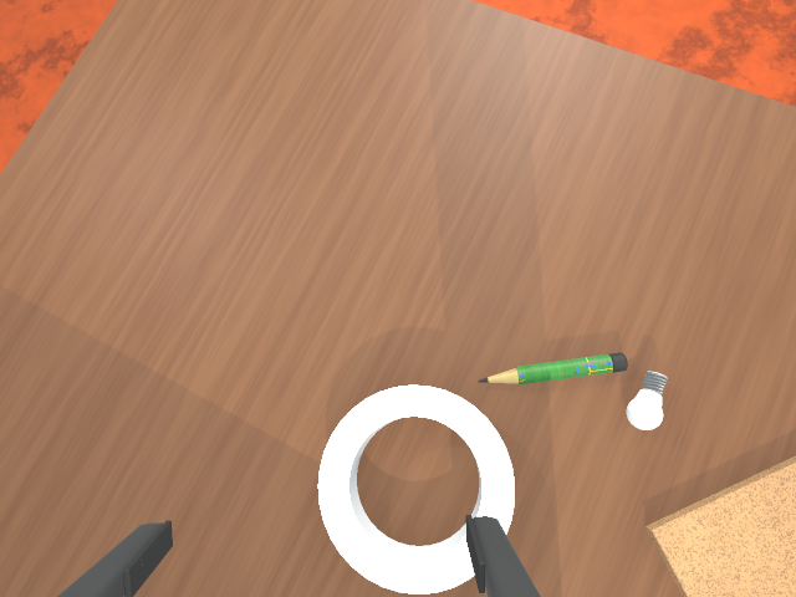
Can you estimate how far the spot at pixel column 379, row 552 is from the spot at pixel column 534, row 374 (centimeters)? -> 13.6 cm
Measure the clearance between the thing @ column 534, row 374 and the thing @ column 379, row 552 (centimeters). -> 1.4 cm
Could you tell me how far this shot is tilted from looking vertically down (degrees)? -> 14°
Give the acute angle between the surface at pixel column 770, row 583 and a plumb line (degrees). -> 90°
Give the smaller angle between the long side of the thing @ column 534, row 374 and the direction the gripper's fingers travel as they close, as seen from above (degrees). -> 6°
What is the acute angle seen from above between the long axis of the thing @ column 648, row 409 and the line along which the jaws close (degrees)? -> 66°
